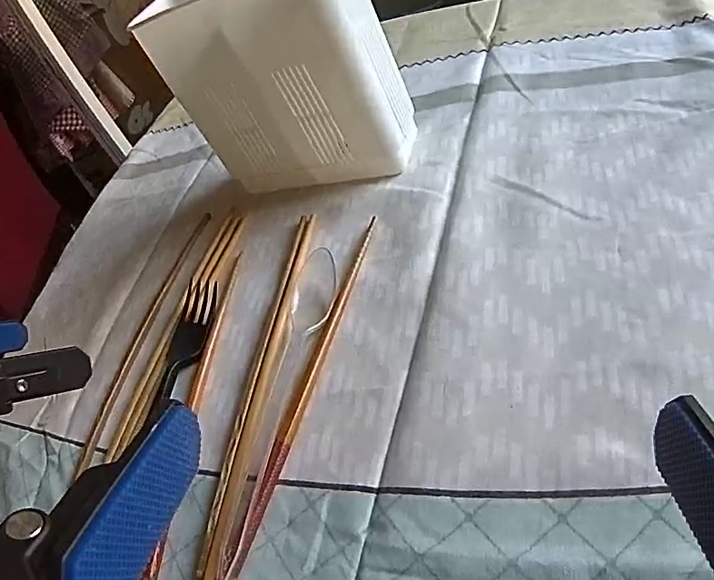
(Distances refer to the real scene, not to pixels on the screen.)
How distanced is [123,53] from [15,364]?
1189 mm

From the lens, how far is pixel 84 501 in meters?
0.081

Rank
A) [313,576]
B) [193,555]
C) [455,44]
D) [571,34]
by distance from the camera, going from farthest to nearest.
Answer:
[455,44] → [571,34] → [193,555] → [313,576]

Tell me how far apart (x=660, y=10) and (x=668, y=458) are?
415 millimetres

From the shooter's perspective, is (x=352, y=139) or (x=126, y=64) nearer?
(x=352, y=139)

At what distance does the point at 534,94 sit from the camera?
0.352m

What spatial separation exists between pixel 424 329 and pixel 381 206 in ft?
0.332

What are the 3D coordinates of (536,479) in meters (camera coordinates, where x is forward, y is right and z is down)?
(0.206, 0.070, 0.077)

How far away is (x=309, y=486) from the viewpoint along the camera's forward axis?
0.249m

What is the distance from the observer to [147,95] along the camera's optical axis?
3.975 feet

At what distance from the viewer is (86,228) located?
506mm

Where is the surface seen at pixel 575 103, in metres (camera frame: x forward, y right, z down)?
(0.332, 0.141, -0.122)

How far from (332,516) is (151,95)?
1.241 metres

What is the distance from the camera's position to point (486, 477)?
0.216m

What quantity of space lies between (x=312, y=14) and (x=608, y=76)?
20.9 centimetres

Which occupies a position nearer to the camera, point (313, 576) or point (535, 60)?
point (313, 576)

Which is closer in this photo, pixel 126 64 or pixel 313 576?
pixel 313 576

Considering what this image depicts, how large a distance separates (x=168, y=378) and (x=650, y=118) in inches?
13.09

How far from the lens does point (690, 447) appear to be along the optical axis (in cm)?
8.9

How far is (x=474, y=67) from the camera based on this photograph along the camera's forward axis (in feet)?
1.322

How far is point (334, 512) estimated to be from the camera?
0.768 ft

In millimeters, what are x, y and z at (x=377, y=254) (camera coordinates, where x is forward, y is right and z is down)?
(320, 12, -20)

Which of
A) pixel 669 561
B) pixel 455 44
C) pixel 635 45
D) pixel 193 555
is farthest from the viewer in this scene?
pixel 455 44
